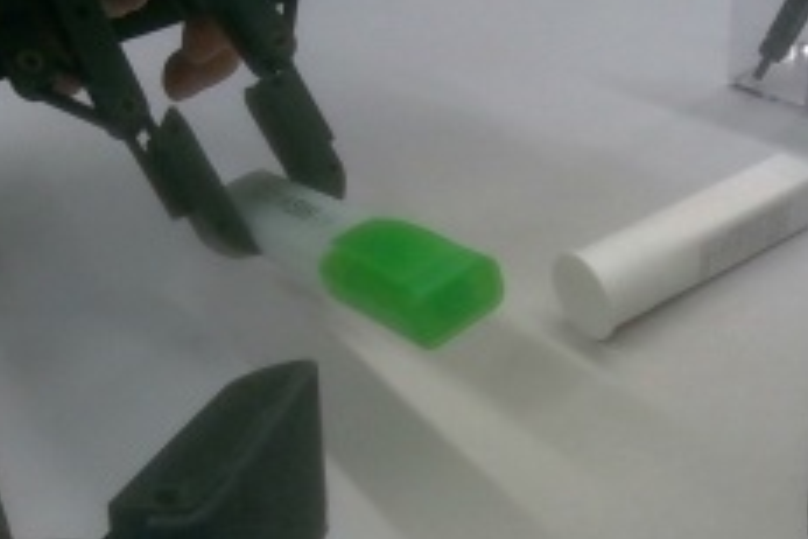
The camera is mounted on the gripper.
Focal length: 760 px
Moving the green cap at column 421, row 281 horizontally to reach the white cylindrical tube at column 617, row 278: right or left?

Right

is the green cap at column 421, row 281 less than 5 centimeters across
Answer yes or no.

Yes

